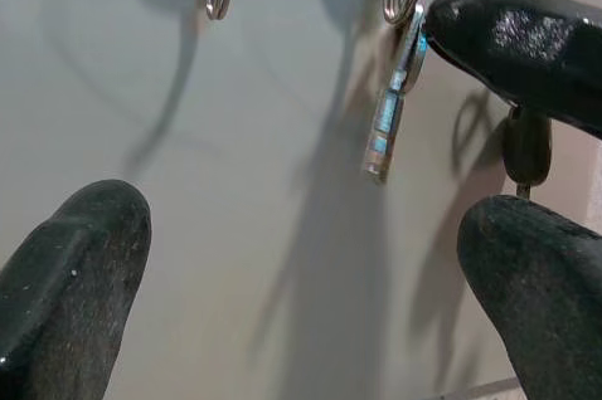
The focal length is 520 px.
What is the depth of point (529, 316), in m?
0.08
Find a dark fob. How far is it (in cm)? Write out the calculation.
Pixel: (527, 149)
Endpoints: (503, 152), (550, 152)
Span in pixels = 550 - 503 = 47 px
Real span ≈ 1.7 cm
Distance from the camera = focal length * real span / span in pixels = 520 * 1.7 / 47 = 18.8 cm
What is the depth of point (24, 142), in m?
0.14
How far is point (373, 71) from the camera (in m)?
0.18
